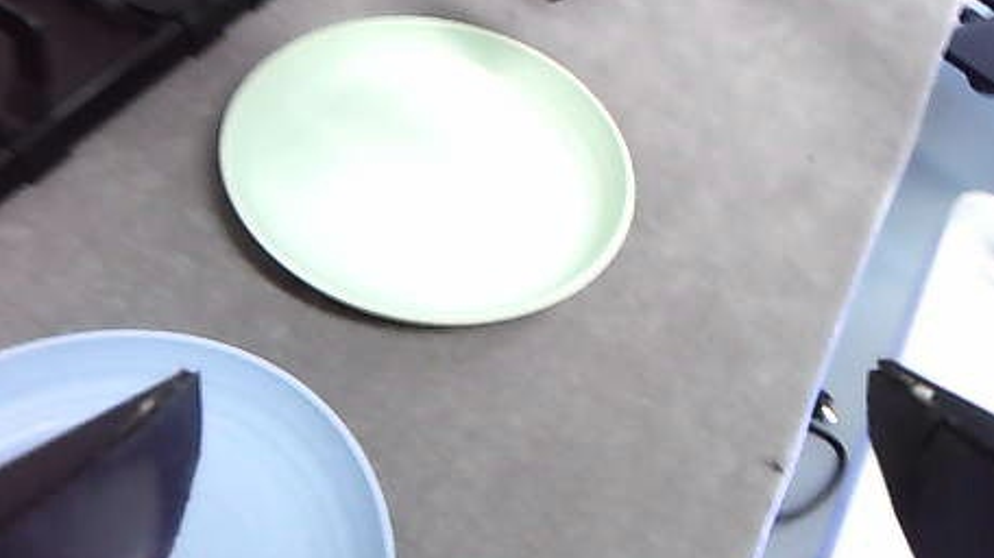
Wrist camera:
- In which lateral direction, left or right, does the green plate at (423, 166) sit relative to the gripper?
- I'm going with left.
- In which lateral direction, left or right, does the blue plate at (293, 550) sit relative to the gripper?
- I'm going with left.
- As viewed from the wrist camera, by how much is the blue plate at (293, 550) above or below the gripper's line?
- 17.9 cm down in the tool frame.
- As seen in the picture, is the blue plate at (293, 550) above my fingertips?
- No.
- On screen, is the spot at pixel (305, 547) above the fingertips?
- No.
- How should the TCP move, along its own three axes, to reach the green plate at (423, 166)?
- Go 5.8 cm left, 9.0 cm down and 36.6 cm forward.
